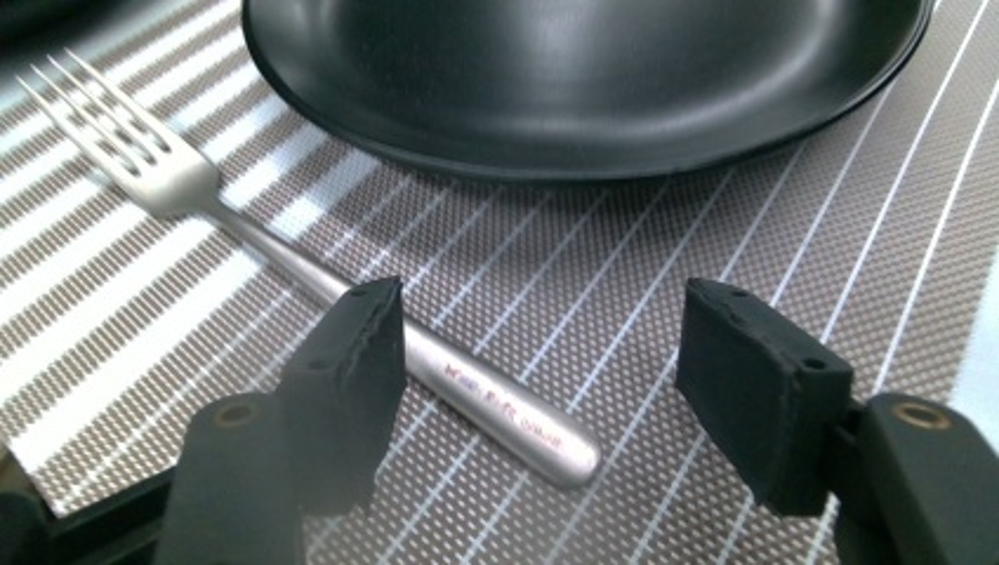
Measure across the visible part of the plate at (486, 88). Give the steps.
Actual size ≈ 14.7 cm
Opposite edges: (276, 90), (875, 90)
Size in the image = 875 - 276 = 599 px
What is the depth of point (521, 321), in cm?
12.4
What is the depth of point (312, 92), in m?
0.139
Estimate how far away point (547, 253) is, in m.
0.133
